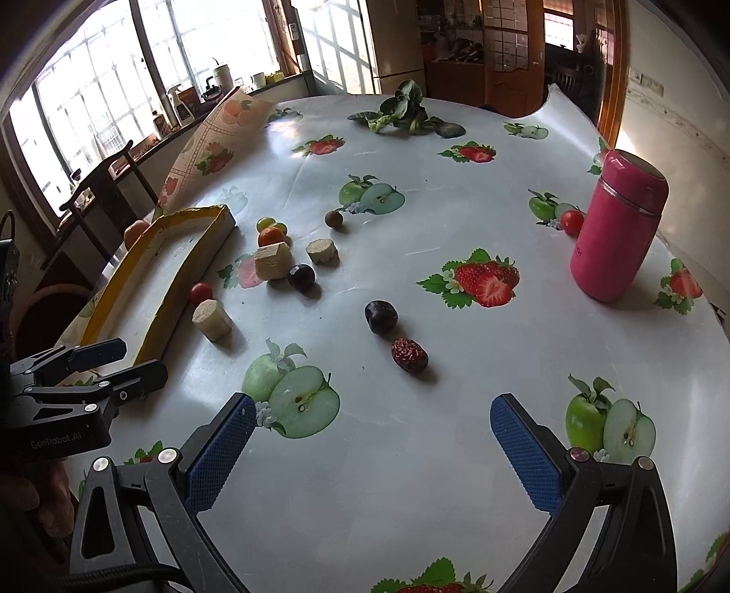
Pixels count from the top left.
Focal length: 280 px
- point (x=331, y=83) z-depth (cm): 131
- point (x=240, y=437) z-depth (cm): 9
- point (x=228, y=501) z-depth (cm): 16
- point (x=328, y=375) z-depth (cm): 21
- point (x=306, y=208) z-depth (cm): 37
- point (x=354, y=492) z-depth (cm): 16
